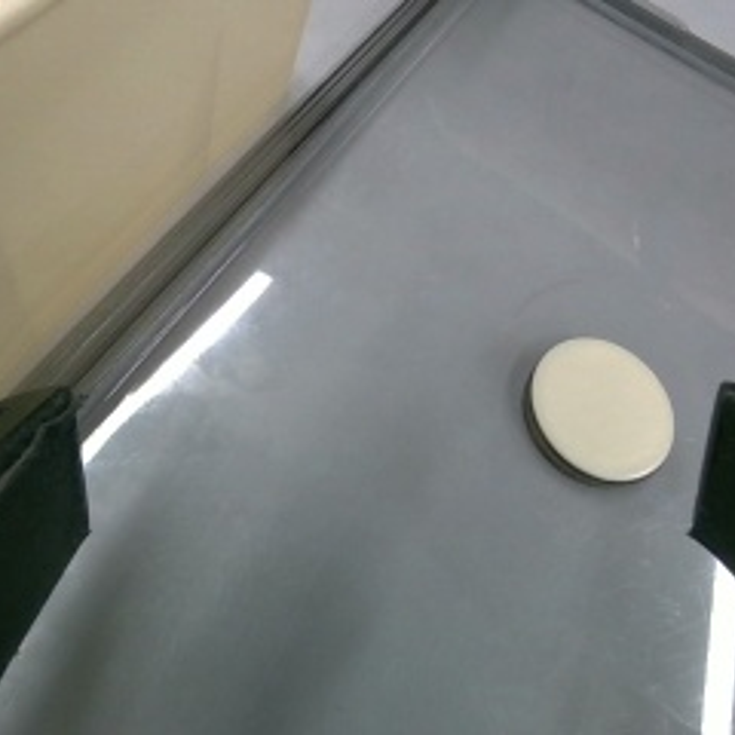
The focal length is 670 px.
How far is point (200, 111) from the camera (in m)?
0.14
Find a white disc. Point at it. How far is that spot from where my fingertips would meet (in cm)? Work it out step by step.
Where the fingertips would meet: at (381, 412), depth ≈ 11.4 cm
White disc: at (601, 405), depth ≈ 15.3 cm
Forward = object depth − fingertip depth = 15.3 − 11.4 = 3.9 cm
Right of the fingertips ≈ 5.4 cm
Down from the fingertips ≈ 0.1 cm
Total distance = √(forward² + right² + down²) = √(3.9² + 5.4² + 0.1²) = 6.7 cm
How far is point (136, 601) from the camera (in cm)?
12.0
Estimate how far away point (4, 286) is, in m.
0.11
